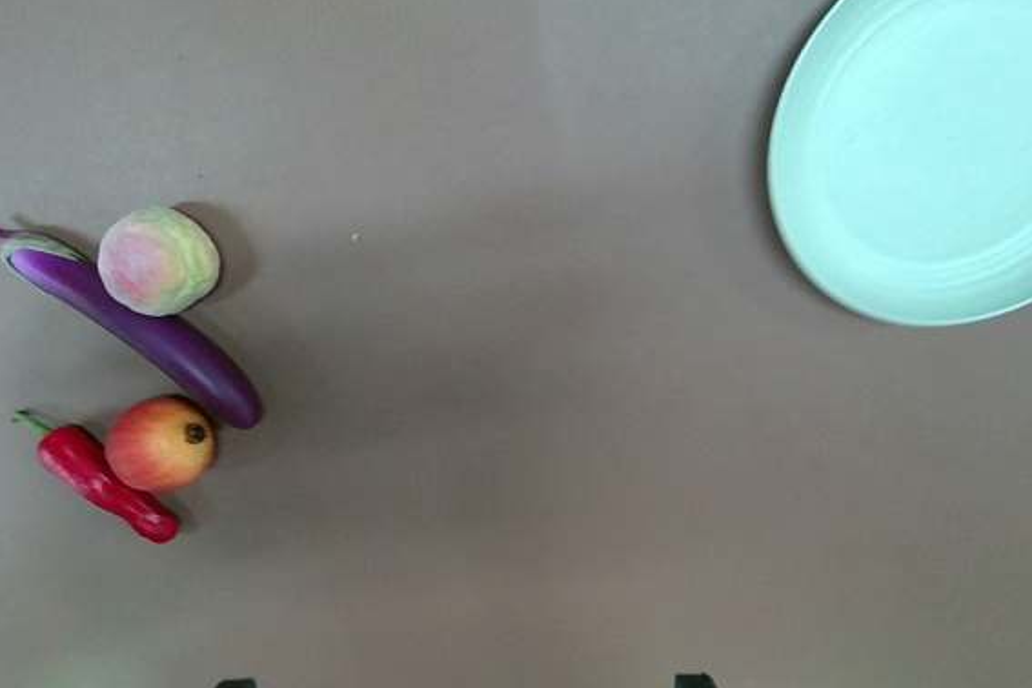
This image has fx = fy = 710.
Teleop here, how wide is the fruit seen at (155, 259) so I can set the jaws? Around 7.9 centimeters, I'd say.
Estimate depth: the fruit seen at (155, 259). Close to 48.7 centimeters.
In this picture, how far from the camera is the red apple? The red apple sits about 55.0 centimeters away.
